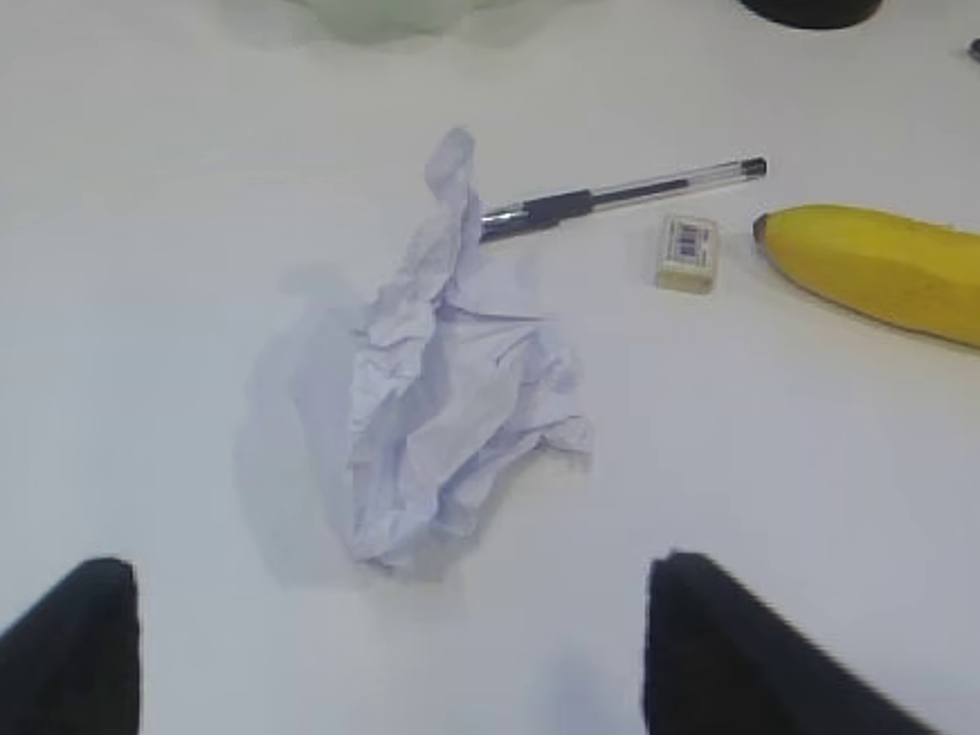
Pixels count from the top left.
Q: How far left or right of the fingertips is the white waste paper at (464, 378)? Measure in mm.
A: 26 right
Q: How far to the left or right of where the gripper is pointing is the pen at (529, 216)? Measure in mm.
A: 62 right
Q: Forward distance along the gripper's pointing direction, fingertips to the white waste paper at (464, 378)? Measure in mm.
A: 230
